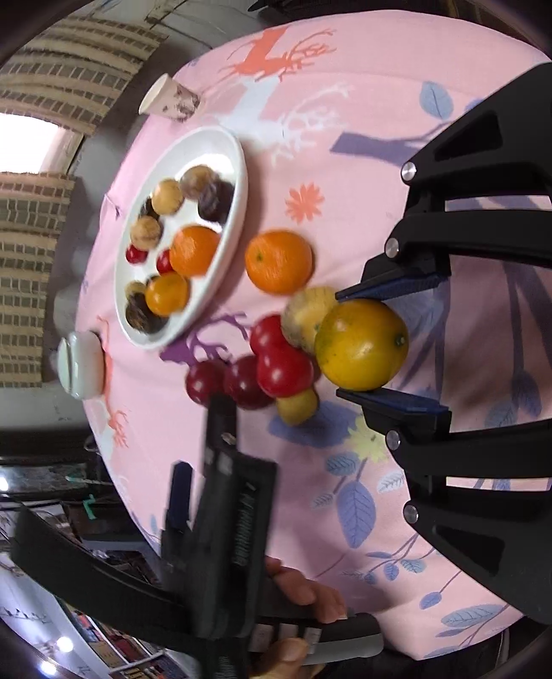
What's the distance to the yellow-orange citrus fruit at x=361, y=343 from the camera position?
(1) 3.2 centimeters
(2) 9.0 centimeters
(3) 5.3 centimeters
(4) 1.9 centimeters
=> 2
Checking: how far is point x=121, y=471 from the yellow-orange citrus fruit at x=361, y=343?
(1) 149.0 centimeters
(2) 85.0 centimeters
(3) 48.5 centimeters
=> 3
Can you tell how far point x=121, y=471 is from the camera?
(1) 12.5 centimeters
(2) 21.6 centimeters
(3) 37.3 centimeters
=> 3
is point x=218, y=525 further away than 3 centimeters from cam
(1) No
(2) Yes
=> 2
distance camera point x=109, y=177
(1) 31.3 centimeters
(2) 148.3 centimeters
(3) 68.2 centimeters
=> 3
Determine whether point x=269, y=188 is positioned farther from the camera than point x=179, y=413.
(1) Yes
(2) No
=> 2
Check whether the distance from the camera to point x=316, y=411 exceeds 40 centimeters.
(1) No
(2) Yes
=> 1
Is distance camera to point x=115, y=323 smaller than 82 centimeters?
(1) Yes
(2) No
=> 1
